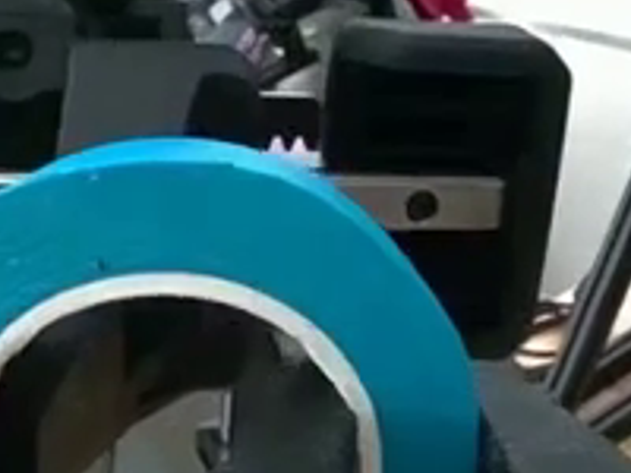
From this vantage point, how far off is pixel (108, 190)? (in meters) 0.087 m.
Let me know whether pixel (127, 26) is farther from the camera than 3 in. Yes.
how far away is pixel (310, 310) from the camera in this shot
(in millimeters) 89 mm.
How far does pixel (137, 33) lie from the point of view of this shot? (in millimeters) 188 mm.
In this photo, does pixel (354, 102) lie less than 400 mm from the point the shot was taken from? Yes.
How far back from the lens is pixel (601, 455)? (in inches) 3.2 in.
